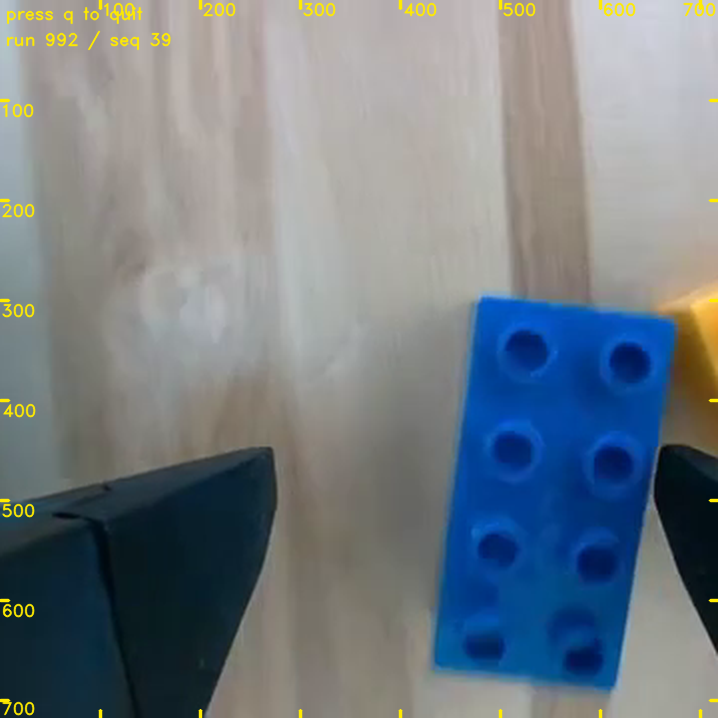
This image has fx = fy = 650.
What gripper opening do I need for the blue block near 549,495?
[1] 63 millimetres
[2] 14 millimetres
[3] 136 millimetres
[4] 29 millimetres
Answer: [4]
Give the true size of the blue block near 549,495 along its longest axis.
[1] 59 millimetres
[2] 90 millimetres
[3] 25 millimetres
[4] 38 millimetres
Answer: [1]
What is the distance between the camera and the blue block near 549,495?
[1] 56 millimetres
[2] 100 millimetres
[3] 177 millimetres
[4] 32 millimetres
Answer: [2]
